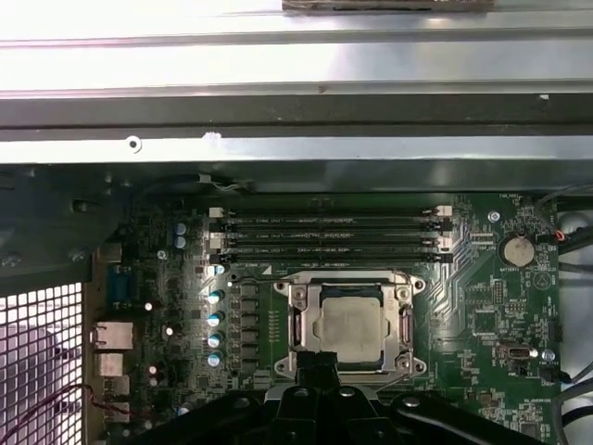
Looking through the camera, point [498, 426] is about 9.4 cm away.
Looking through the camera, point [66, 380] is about 20.1 cm away.
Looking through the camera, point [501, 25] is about 27.8 cm away.
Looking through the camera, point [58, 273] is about 19.6 cm away.
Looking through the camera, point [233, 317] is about 25.1 cm away.
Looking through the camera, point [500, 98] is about 10.2 cm away.
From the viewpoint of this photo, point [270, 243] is 25.1 cm away.
